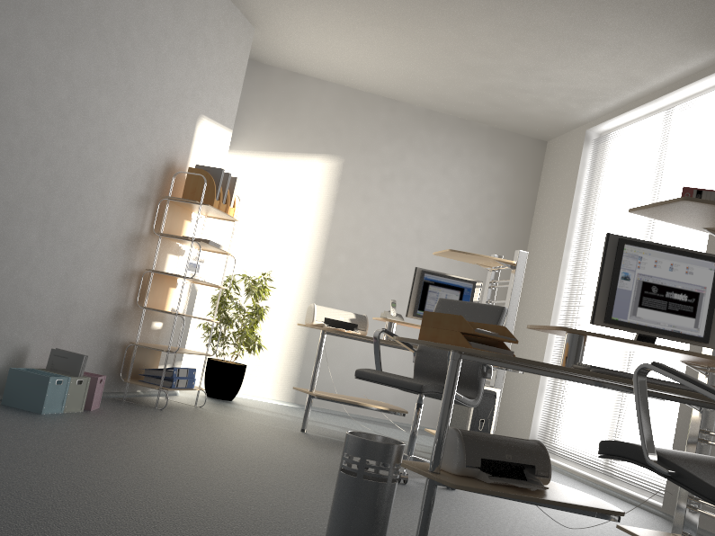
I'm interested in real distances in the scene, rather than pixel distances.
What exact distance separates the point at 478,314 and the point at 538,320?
2721 millimetres

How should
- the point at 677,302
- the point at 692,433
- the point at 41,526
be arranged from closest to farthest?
the point at 41,526, the point at 677,302, the point at 692,433

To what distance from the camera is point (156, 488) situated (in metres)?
2.95

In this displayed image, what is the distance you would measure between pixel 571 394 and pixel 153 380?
3437 mm

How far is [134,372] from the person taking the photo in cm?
545

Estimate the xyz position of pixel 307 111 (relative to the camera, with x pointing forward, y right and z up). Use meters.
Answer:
(7.37, -0.46, 1.44)

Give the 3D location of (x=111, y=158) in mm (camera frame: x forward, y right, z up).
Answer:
(4897, -1497, 663)

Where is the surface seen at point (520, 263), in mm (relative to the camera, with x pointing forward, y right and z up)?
(5733, 1175, 29)

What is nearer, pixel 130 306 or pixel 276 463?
pixel 276 463

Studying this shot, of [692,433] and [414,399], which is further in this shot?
[414,399]

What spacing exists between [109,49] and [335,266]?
318 centimetres

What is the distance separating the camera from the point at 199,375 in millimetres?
7047

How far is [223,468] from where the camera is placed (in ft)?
11.8

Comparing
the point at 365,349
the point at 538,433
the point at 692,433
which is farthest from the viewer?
the point at 365,349

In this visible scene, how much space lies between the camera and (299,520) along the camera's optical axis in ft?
9.50

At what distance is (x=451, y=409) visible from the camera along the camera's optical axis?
2809mm

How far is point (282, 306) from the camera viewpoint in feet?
23.7

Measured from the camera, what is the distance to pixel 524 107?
23.0ft

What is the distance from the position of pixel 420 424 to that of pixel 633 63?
3701 mm

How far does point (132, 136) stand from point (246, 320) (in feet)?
6.68

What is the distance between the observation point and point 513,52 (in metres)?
5.88

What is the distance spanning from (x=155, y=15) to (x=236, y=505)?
11.1 feet

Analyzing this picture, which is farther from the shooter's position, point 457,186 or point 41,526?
point 457,186
